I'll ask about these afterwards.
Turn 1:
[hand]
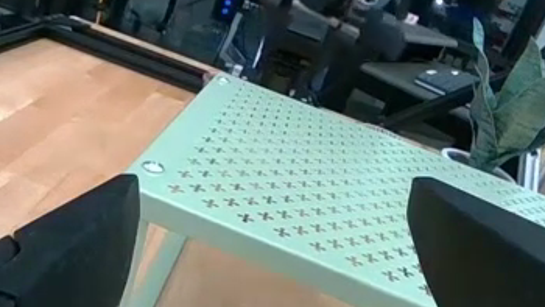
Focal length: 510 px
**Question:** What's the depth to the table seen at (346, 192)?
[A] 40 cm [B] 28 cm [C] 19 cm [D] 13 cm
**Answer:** B

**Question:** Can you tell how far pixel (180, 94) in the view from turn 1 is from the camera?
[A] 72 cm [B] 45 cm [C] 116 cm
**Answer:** A

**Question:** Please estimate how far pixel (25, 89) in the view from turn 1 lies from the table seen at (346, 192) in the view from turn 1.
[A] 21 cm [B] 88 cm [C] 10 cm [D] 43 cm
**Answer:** D

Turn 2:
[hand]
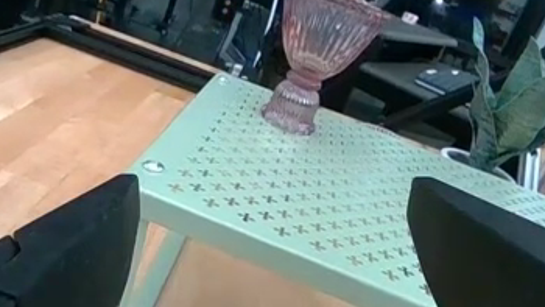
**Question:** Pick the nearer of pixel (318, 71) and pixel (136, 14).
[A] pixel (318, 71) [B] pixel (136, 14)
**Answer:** A

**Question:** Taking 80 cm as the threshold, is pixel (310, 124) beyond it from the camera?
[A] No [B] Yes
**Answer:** A

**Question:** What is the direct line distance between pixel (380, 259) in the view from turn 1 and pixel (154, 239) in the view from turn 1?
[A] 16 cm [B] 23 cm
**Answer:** B

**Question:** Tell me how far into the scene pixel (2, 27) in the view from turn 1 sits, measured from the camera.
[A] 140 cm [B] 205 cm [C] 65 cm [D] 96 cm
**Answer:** C

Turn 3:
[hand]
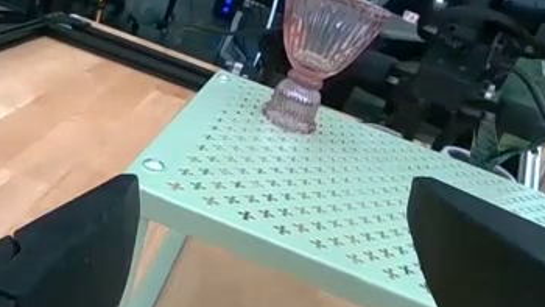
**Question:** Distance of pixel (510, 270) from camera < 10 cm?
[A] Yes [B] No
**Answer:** A

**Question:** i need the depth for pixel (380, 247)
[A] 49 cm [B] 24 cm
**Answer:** B

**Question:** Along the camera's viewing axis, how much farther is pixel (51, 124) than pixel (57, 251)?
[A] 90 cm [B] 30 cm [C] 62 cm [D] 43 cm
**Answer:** D

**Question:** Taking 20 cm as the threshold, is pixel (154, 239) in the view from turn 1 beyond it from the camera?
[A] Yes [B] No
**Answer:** A

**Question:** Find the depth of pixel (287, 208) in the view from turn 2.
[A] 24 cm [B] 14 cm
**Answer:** A

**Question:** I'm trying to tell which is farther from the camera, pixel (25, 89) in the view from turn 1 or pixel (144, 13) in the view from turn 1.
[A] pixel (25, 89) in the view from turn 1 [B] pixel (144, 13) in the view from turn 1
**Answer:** B

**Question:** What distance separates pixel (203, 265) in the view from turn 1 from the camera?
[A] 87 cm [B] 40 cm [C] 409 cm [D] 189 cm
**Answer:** B

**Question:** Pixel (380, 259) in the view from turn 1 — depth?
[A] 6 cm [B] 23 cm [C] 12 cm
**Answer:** B

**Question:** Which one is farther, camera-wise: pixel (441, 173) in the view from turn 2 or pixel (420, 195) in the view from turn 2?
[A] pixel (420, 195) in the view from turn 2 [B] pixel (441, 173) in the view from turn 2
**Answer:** B

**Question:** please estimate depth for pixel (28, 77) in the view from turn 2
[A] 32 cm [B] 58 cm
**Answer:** B

